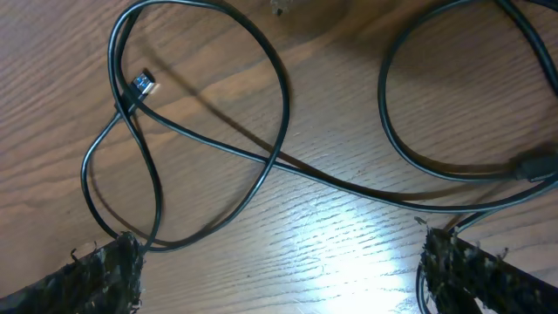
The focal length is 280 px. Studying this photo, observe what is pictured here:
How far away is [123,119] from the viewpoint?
0.764 feet

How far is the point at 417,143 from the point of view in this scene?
17.9 cm

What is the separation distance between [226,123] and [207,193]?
2.34 inches

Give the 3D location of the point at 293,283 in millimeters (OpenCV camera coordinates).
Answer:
(13, 102, 224)

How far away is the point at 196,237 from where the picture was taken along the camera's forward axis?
0.780 ft

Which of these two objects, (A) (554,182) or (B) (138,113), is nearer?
(A) (554,182)

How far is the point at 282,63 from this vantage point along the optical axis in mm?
190

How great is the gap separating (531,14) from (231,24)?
17.4cm

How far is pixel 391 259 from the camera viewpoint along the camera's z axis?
0.654 ft

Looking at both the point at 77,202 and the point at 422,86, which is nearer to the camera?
the point at 422,86

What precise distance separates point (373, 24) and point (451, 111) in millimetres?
70

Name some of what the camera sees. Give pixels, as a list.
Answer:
- black cable (271, 162)

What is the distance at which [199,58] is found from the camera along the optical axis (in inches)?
8.05

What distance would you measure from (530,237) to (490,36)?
0.409ft

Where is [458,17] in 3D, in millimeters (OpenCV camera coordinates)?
(104, -79, 160)

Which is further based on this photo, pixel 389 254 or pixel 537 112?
pixel 389 254

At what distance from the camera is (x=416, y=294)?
0.656 feet

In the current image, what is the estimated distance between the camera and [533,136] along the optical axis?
0.532 ft
